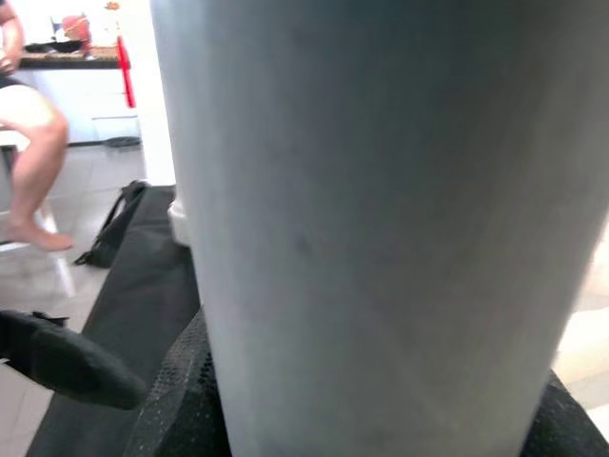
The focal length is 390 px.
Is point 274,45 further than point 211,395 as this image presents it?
No

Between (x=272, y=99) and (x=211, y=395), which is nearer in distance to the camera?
(x=272, y=99)

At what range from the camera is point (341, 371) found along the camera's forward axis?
2.11 inches

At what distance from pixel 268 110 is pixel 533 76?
0.091 ft

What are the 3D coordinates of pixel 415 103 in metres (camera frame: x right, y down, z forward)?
(0.011, -0.013, 0.040)

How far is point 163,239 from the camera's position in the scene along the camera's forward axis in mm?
447

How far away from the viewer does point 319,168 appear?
4.4cm

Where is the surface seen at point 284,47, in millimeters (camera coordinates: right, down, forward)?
(-2, -19, 40)

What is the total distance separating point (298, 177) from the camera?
1.76 inches

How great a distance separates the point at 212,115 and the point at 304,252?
0.020 metres

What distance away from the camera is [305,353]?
0.054 m

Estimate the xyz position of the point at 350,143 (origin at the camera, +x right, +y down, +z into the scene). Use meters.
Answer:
(0.005, -0.009, 0.042)

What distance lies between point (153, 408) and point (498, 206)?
2.31 inches

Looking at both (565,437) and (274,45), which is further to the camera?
(565,437)

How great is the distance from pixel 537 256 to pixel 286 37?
0.039m

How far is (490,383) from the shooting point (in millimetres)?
55

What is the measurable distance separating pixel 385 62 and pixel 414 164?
0.011 metres

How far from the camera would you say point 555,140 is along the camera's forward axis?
0.042 m

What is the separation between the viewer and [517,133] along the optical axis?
0.041 meters

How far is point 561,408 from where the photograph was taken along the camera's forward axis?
2.55 inches

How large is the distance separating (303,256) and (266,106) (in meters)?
0.018
